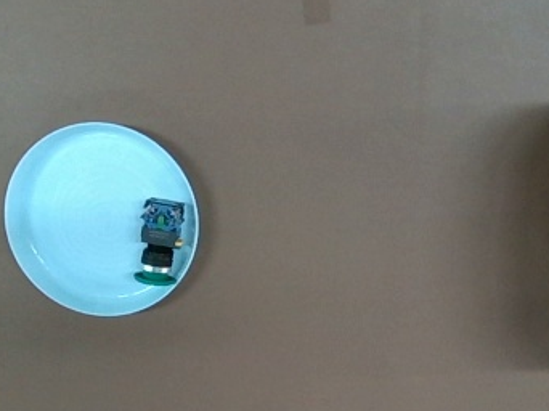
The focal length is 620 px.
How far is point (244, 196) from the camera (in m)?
0.590
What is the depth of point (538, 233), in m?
0.583
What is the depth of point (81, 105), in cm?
58.1
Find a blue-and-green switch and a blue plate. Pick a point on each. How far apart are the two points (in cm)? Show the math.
Blue-and-green switch: at (162, 238), depth ≈ 57.2 cm
Blue plate: at (73, 231), depth ≈ 60.4 cm
Offset in the image plane ≈ 9.3 cm
Depth offset = 60.4 - 57.2 = 3.2 cm
Straight-line distance = √(offset in the image plane² + depth offset²) = √(9.3² + 3.2²) = 9.8 cm
